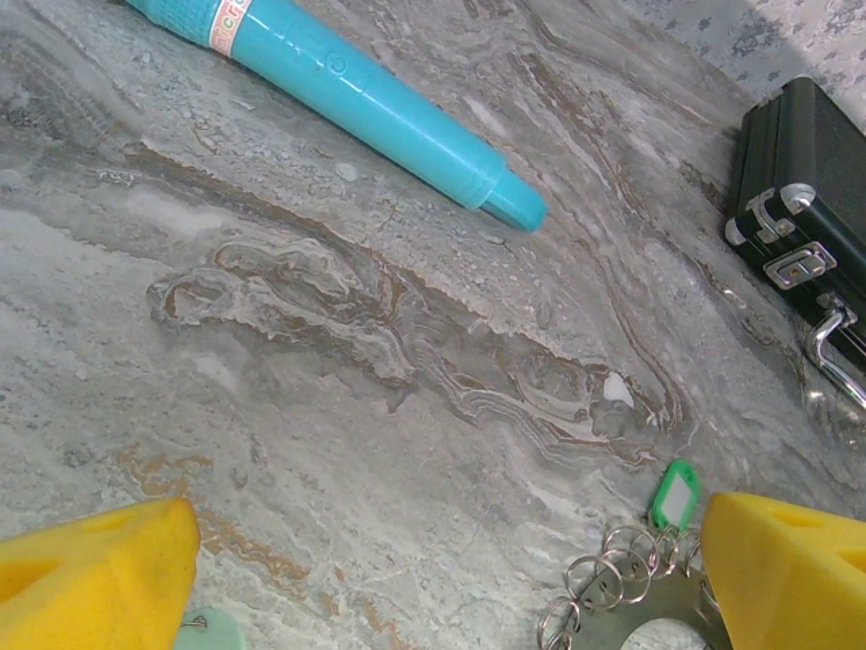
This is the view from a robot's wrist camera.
Seen from the camera, the teal pen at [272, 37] lies at a depth of 22 cm.
Seen from the camera, the green tag at [674, 501] lies at a depth of 27 cm.
To line up with the teal pen, the gripper must shift left.
The side offset from the fingertips to the green tag at [674, 501] works out to 12 cm right.
